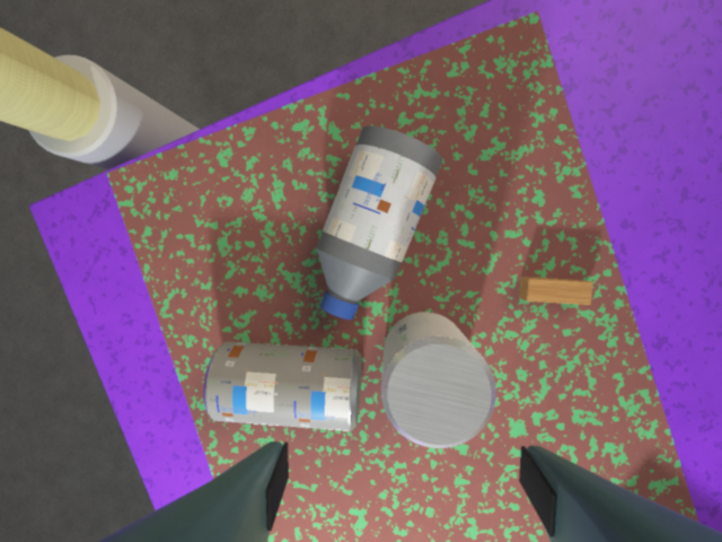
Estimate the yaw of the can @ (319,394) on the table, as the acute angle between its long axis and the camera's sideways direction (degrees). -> 2
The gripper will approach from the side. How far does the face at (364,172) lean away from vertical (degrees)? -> 61
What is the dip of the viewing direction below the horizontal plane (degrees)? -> 85
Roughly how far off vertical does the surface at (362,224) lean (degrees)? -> 84
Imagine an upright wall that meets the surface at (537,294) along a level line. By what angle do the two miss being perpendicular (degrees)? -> 0
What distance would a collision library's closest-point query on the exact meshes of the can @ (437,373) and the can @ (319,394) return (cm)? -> 1.9
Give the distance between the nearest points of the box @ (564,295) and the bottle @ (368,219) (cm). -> 10.4
